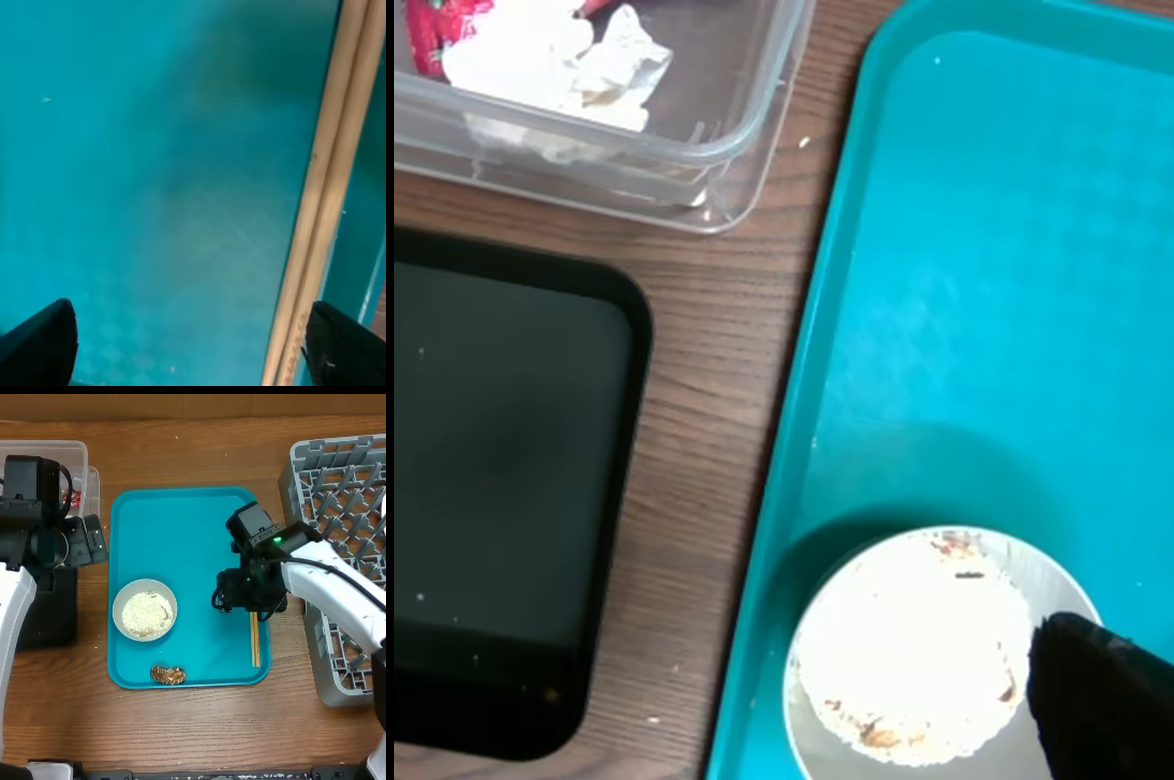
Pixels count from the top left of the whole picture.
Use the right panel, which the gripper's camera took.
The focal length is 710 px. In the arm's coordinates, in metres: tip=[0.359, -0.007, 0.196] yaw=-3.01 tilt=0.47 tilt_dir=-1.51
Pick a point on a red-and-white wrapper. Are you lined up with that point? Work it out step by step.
Red-and-white wrapper: pixel (447, 34)
Where the gripper would land: (678, 477)
Error right in the picture ~ -0.091 m
Error up in the picture ~ 0.169 m
Picture right, in the arm's axes = (cos(yaw), sin(yaw)) = (cos(-3.01), sin(-3.01)) = (-0.991, -0.131)
Picture up, in the arm's axes = (-sin(yaw), cos(yaw)) = (0.131, -0.991)
Move = error right * picture right + error up * picture up = -0.091 * (-0.991, -0.131) + 0.169 * (0.131, -0.991) = (0.112, -0.156) m
Target = tip + move = (0.359, -0.007) + (0.112, -0.156) = (0.471, -0.163) m
Length of the move = sqrt(0.112**2 + (-0.156)**2) = 0.192 m
Lined up (within 0.02 m)? 0.192 >= 0.02, so no
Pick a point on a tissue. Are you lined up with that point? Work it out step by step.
Tissue: pixel (578, 53)
Where the gripper would land: (678, 477)
Error right in the picture ~ -0.039 m
Error up in the picture ~ 0.161 m
Picture right, in the arm's axes = (cos(yaw), sin(yaw)) = (cos(-3.01), sin(-3.01)) = (-0.991, -0.131)
Picture up, in the arm's axes = (-sin(yaw), cos(yaw)) = (0.131, -0.991)
Move = error right * picture right + error up * picture up = -0.039 * (-0.991, -0.131) + 0.161 * (0.131, -0.991) = (0.060, -0.154) m
Target = tip + move = (0.359, -0.007) + (0.060, -0.154) = (0.419, -0.161) m
Length of the move = sqrt(0.060**2 + (-0.154)**2) = 0.165 m
Lined up (within 0.02 m)? 0.165 >= 0.02, so no
